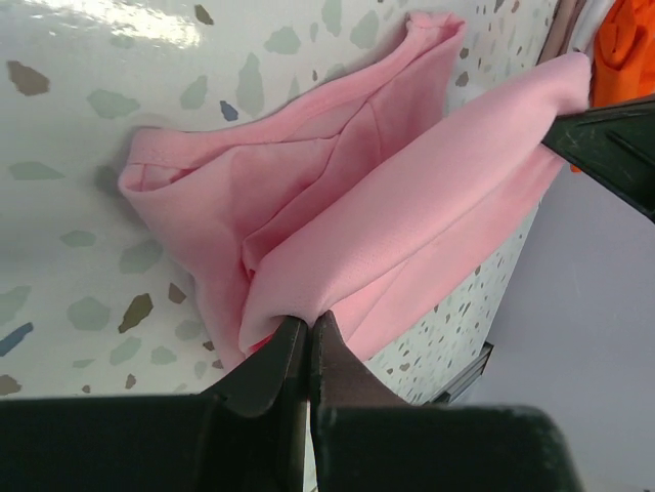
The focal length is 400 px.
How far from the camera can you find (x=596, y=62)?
1.310 feet

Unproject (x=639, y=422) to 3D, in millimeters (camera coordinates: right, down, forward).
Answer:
(515, 293, 667)

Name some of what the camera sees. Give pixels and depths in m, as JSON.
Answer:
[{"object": "cloth", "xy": [339, 226], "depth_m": 0.164}]

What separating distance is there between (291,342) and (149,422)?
0.240ft

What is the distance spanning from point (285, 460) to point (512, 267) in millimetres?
712

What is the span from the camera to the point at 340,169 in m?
0.230

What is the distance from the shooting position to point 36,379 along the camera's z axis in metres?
0.159

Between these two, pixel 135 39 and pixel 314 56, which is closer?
pixel 135 39

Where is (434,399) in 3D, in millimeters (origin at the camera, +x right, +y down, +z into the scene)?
(164, 245, 650)

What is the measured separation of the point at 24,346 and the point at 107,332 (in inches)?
1.19

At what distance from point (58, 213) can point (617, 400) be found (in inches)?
33.27

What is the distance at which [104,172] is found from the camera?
14.8cm

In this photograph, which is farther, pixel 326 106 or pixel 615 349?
pixel 615 349

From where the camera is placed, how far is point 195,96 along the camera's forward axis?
0.534ft

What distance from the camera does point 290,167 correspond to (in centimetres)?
20.6

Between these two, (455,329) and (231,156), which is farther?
(455,329)

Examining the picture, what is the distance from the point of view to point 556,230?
698 millimetres

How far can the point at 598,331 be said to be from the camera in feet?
2.240
